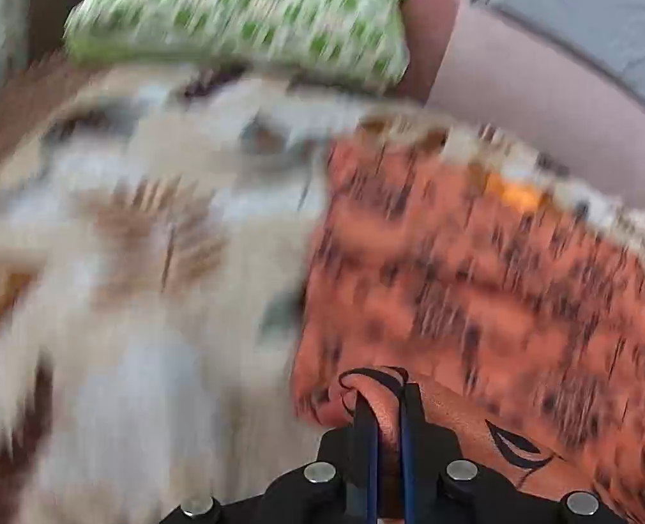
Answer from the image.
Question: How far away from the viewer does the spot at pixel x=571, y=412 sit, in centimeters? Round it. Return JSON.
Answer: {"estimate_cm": 26}

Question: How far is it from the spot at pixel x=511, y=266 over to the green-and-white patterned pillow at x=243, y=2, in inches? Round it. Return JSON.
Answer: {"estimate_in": 18}

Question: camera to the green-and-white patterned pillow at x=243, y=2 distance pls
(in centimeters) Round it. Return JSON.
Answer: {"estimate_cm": 43}

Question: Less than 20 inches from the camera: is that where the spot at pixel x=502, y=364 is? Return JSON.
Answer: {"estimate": true}

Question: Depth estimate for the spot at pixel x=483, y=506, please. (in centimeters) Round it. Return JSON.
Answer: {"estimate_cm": 6}

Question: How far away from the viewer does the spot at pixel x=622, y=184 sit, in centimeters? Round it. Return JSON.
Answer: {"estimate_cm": 65}

